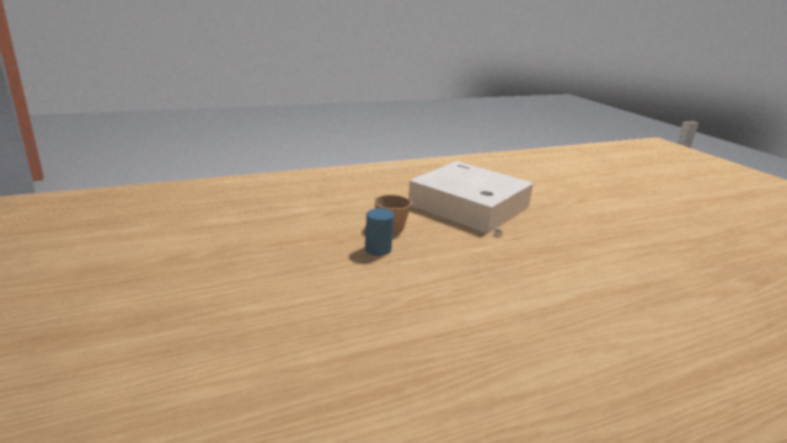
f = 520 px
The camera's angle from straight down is 65°.
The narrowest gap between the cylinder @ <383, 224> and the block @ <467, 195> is 5 inches.
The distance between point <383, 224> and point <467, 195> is 7 inches.
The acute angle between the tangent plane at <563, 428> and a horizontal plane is 0°.
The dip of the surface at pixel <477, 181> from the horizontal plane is 0°.
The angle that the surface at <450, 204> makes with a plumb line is 0°.
